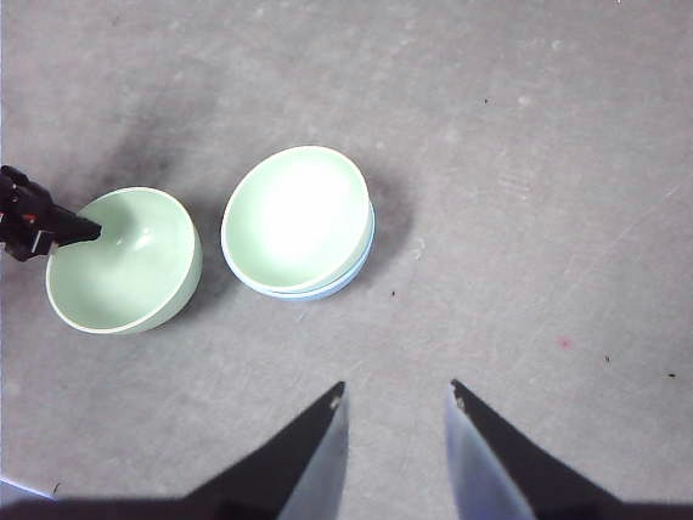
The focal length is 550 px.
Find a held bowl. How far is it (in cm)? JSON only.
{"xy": [123, 258], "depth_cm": 53.6}
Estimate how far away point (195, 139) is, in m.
0.587
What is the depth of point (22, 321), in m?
0.519
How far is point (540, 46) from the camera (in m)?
0.601
